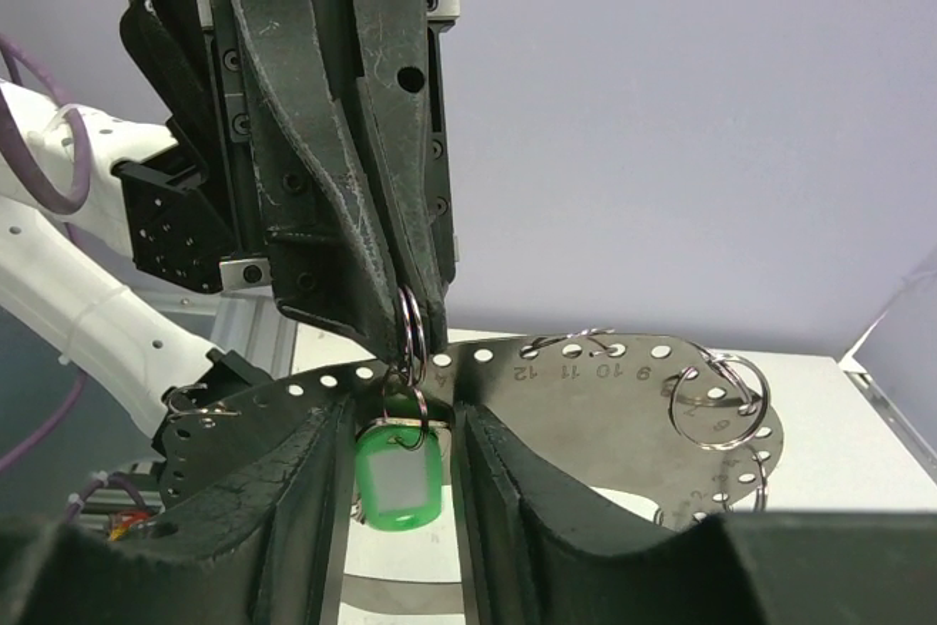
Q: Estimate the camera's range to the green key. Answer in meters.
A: 0.143
